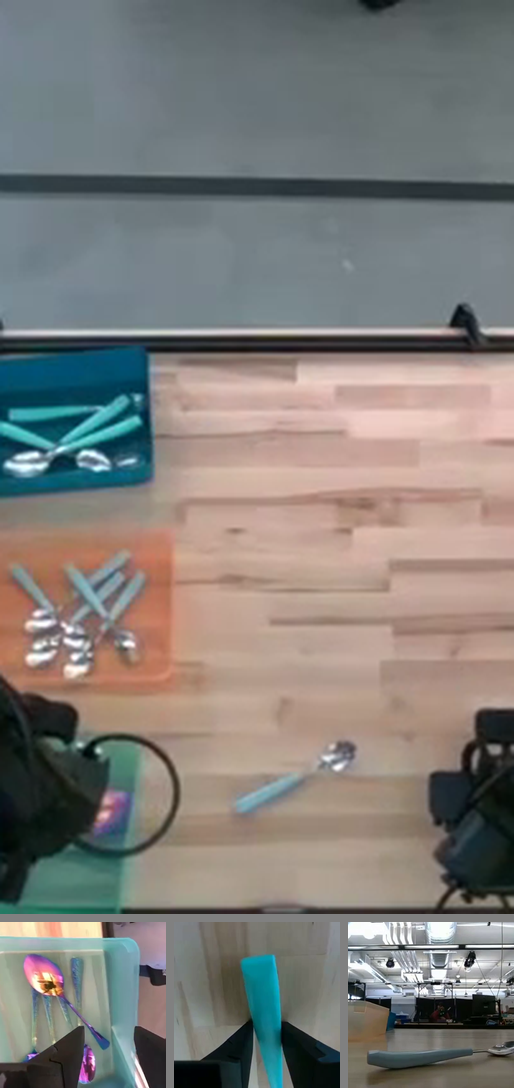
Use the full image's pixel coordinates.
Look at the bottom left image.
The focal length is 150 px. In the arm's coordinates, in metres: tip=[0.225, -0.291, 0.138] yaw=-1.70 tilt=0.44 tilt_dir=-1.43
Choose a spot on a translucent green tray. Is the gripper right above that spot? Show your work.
Translucent green tray: at (125, 991)
Going straight down, the gripper lands at: (65, 999)
Error right in the picture ≈ 0.094 m
Error up in the picture ≈ 0.010 m
Picture right, in the arm's axes = (cos(yaw), sin(yaw)) = (cos(-1.70), sin(-1.70)) = (-0.129, -0.992)
Picture up, in the arm's axes = (-sin(yaw), cos(yaw)) = (0.992, -0.129)
Move = error right × picture right + error up × picture up = 0.094 × (-0.129, -0.992) + 0.010 × (0.992, -0.129) = (-0.002, -0.095) m
Target = tip + move = (0.225, -0.291) + (-0.002, -0.095) = (0.223, -0.386) m
Length of the move = √((-0.002)² + (-0.095)²) = 0.095 m
Lined up (within 0.02 m)? 0.095 ≥ 0.02, so no
